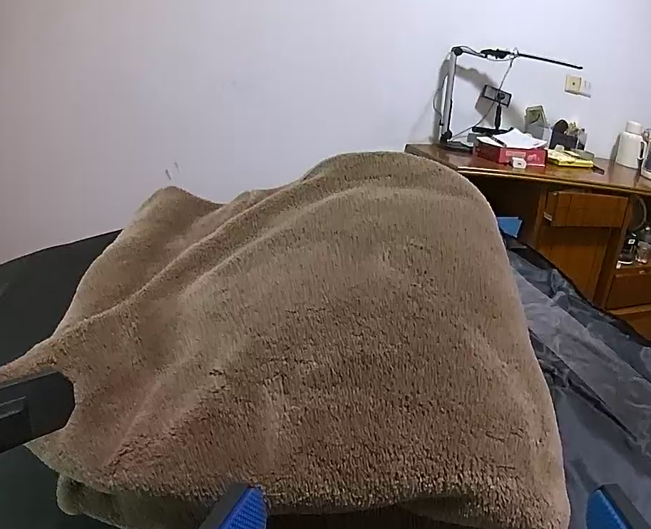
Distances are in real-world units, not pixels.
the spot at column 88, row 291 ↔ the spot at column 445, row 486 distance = 20.1 centimetres.
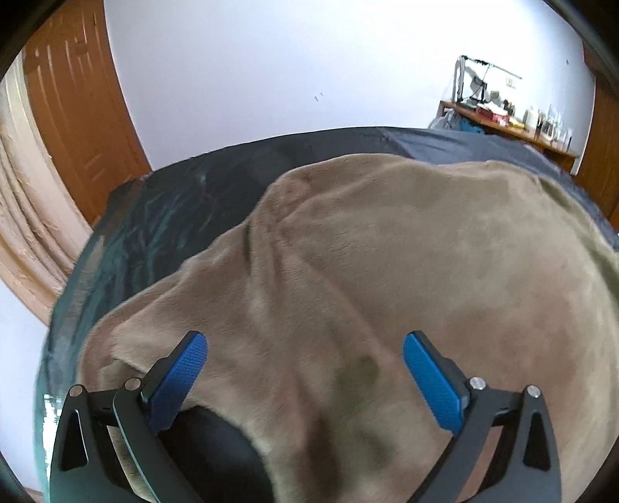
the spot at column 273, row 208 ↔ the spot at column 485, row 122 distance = 158.9 centimetres.
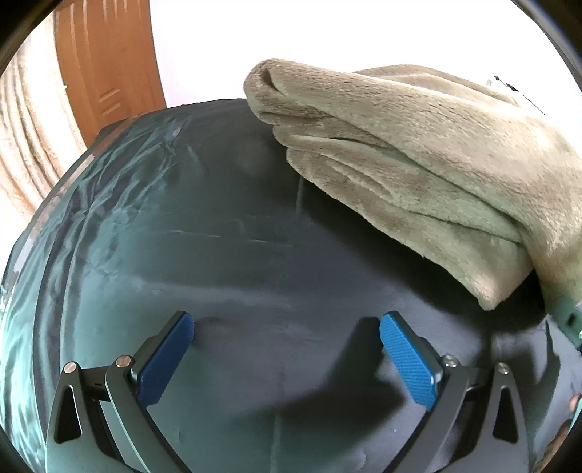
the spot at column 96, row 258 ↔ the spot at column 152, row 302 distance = 8.1 centimetres.
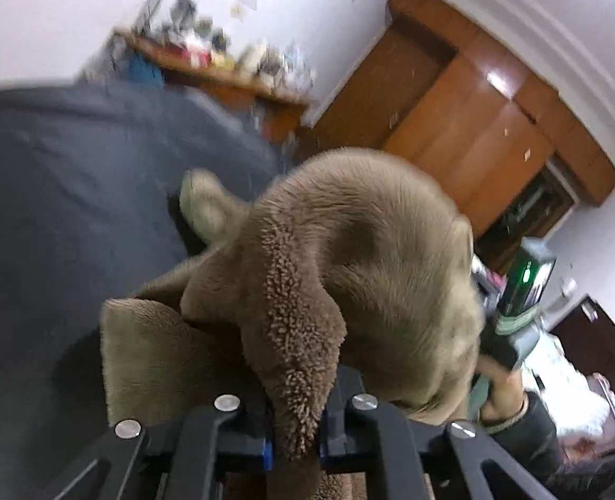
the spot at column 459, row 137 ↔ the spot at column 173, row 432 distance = 384.5 centimetres.
